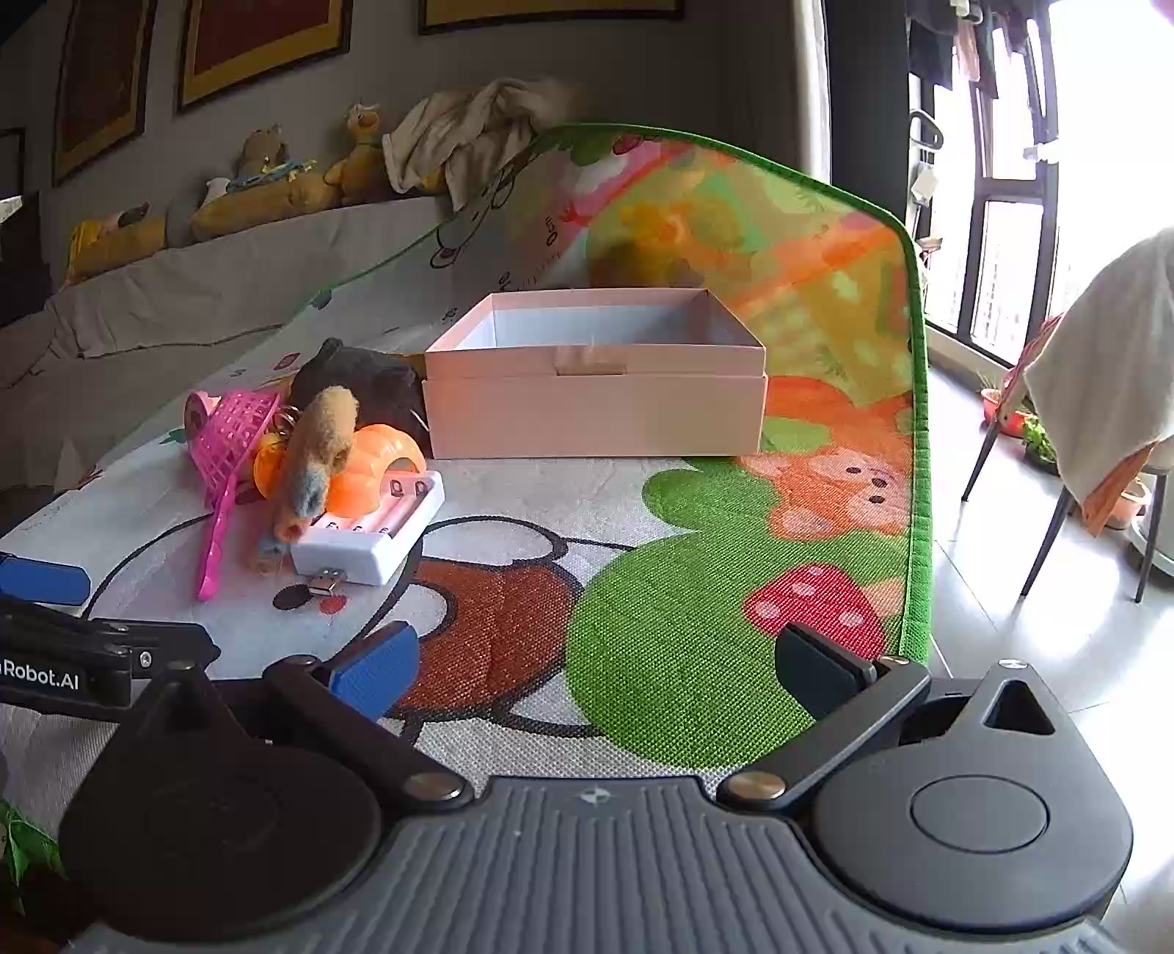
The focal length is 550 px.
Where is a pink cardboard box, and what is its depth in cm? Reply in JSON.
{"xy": [577, 372], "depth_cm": 29.4}
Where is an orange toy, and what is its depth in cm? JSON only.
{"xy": [352, 494], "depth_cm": 22.8}
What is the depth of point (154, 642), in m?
0.129
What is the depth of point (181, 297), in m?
1.133
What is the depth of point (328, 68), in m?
1.040
